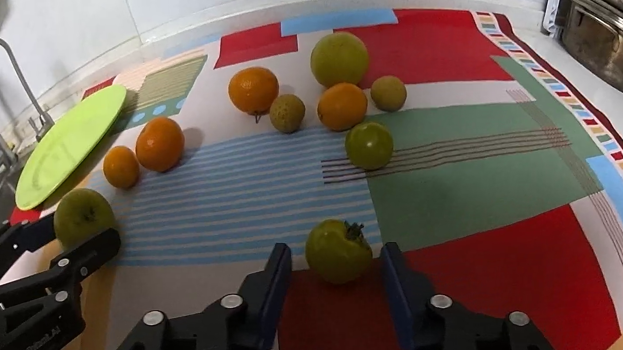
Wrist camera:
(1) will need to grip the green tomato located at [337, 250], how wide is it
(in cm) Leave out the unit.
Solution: 2.7
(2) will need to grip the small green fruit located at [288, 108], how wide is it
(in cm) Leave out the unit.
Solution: 2.4
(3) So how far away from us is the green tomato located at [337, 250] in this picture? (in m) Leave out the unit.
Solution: 0.108
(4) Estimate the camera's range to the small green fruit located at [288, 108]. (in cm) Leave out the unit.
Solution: 17.9
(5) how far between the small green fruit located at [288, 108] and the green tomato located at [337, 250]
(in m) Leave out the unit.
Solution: 0.109
